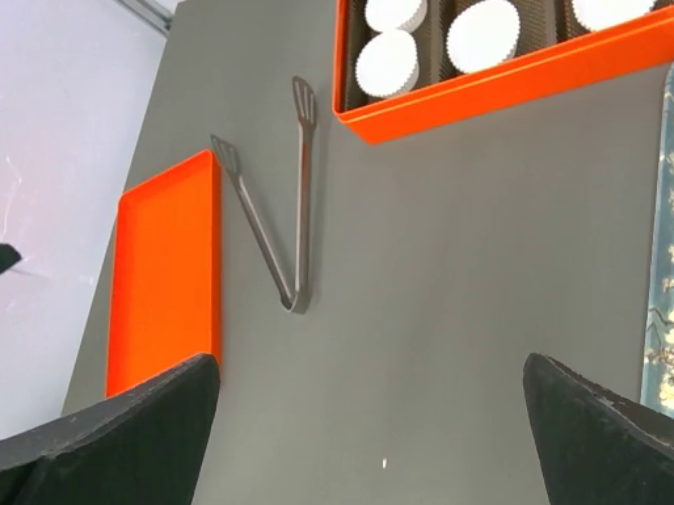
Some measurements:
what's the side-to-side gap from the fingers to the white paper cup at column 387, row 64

0.4in to the right

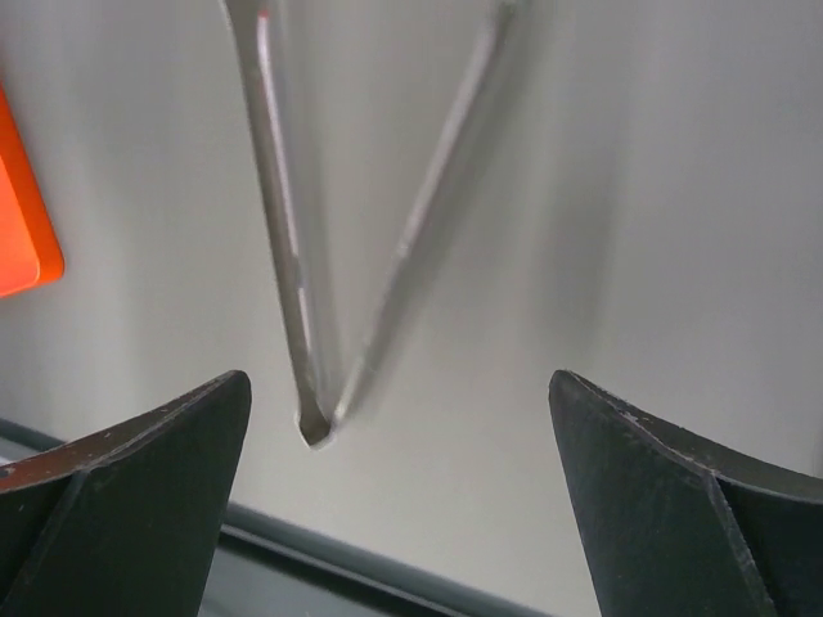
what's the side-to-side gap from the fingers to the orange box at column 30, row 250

9.6in to the left

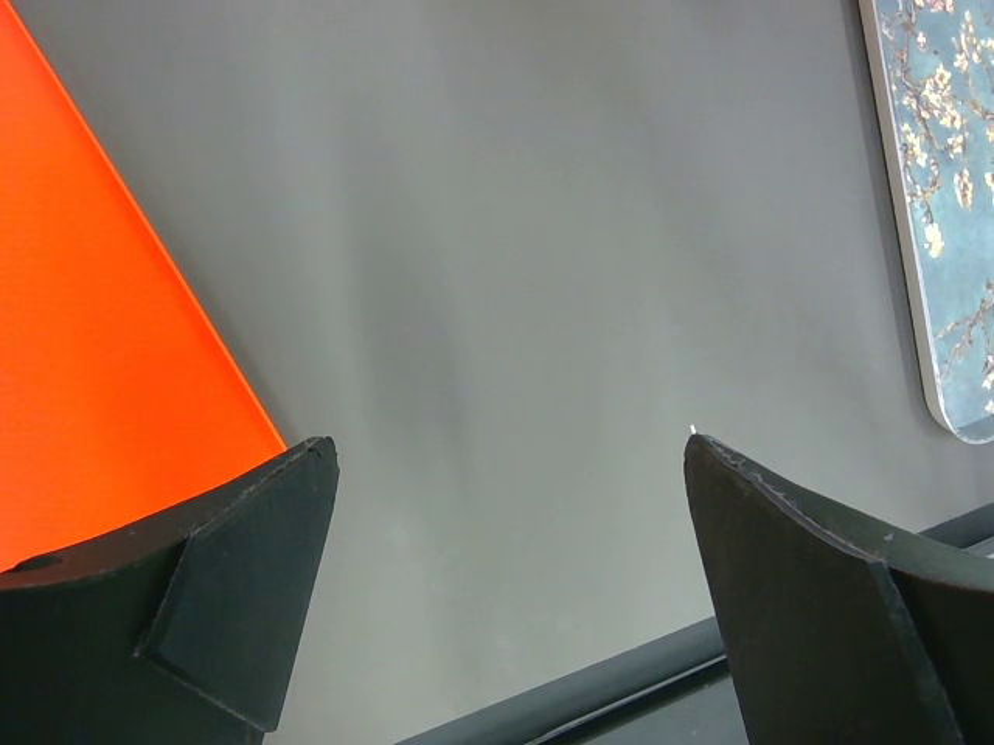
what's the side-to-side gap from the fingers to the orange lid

6.4in to the left

